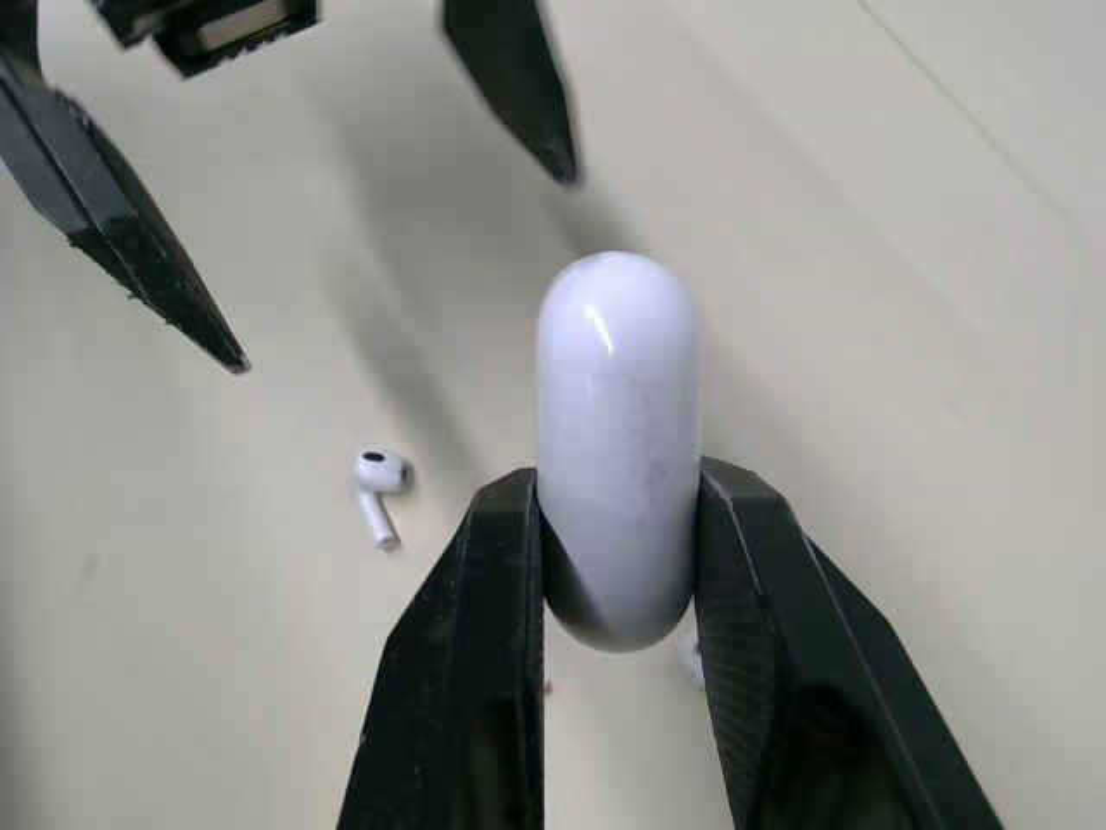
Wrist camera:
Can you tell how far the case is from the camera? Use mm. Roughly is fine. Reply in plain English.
Close to 77 millimetres.
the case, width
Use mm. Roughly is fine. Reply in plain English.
20 millimetres wide.
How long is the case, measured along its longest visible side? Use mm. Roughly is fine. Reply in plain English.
49 millimetres end to end.
